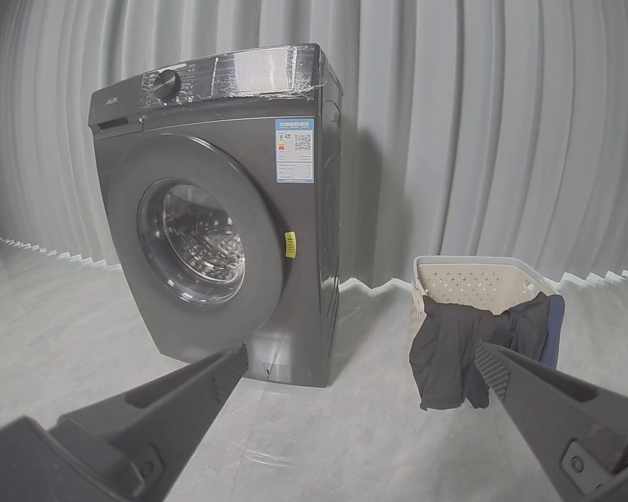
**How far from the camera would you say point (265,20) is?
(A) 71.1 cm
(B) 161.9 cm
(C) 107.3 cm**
(A) 71.1 cm

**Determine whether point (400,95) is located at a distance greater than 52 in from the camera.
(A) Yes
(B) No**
(B) No

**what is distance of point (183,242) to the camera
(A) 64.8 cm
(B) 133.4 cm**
(A) 64.8 cm

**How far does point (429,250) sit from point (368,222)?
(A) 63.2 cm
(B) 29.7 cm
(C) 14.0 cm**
(B) 29.7 cm

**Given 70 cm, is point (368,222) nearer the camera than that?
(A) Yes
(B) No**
(B) No

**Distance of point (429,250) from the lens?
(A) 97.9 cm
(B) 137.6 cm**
(A) 97.9 cm

